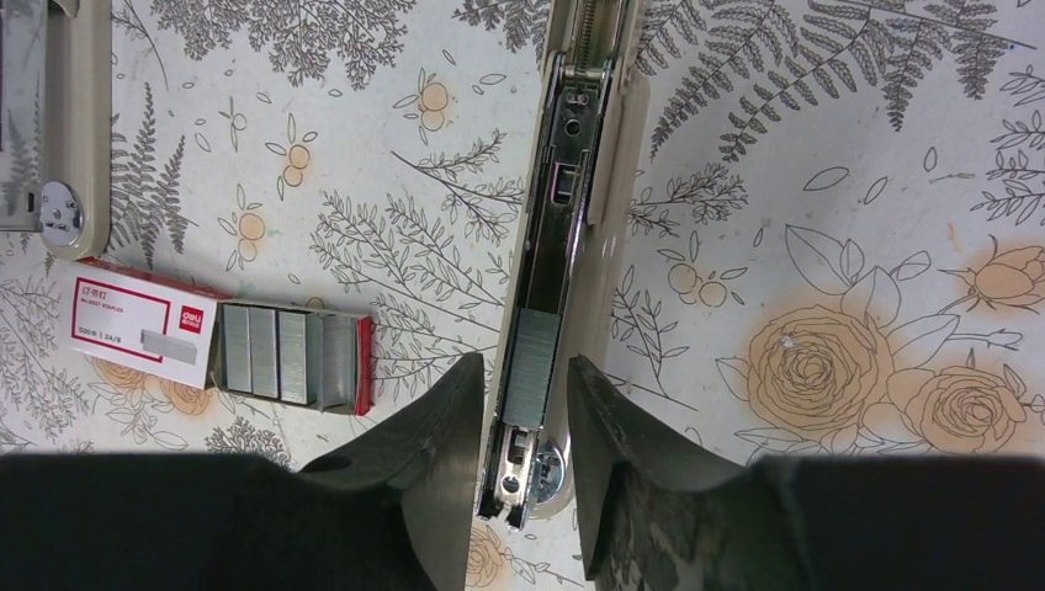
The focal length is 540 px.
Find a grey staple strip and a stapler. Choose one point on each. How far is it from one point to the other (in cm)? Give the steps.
Grey staple strip: at (539, 323), depth ≈ 15.2 cm
Stapler: at (597, 89), depth ≈ 14.2 cm
Difference across the image ≈ 6.5 cm
Depth difference = 15.2 − 14.2 = 1.0 cm
Total distance = √(difference across the image² + depth difference²) = √(6.5² + 1.0²) = 6.6 cm
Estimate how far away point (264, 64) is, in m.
0.204
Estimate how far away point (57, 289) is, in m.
0.253
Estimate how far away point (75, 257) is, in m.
0.239
